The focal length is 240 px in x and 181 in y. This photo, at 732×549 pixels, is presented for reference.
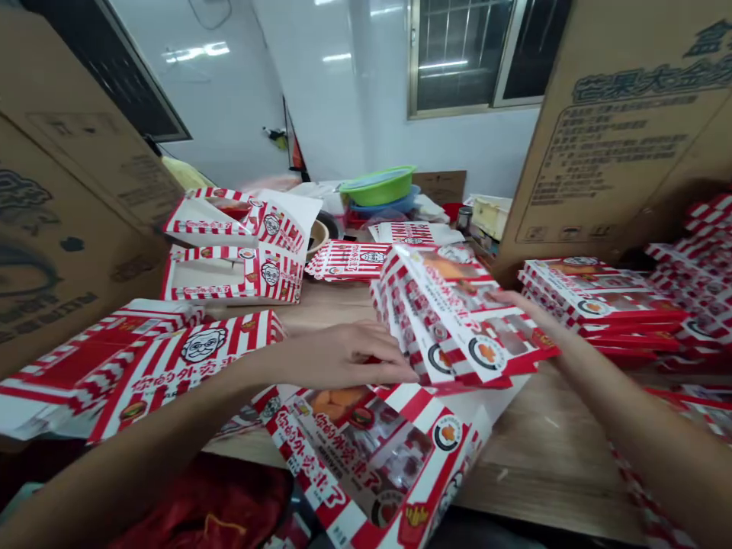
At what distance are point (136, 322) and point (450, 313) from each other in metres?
0.578

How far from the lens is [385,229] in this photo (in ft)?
2.815

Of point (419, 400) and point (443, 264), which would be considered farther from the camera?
point (443, 264)

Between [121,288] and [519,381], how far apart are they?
0.810 meters

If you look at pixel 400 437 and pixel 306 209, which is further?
pixel 306 209

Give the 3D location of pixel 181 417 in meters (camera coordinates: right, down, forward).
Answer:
(-0.131, 0.135, 0.175)

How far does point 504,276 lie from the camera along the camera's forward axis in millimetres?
525

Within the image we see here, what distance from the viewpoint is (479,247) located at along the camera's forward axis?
0.719 meters

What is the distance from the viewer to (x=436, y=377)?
0.216 metres

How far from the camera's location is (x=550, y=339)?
0.261m

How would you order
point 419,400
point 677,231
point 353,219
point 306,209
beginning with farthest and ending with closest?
point 353,219, point 306,209, point 677,231, point 419,400

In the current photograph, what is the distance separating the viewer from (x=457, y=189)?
1.883 metres

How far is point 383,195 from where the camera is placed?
88.3 centimetres

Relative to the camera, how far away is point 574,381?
252mm

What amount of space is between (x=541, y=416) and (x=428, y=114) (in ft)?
6.871

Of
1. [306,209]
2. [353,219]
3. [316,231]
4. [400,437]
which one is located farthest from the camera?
[353,219]

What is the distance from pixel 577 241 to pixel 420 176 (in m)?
1.662

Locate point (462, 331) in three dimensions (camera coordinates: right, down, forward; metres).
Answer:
(0.089, 0.070, 0.221)

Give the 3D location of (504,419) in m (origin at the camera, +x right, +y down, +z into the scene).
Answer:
(0.207, 0.288, 0.358)

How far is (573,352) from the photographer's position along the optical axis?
0.259m

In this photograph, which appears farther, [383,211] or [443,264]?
[383,211]

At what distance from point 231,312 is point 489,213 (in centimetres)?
74.9

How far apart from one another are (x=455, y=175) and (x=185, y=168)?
5.757ft
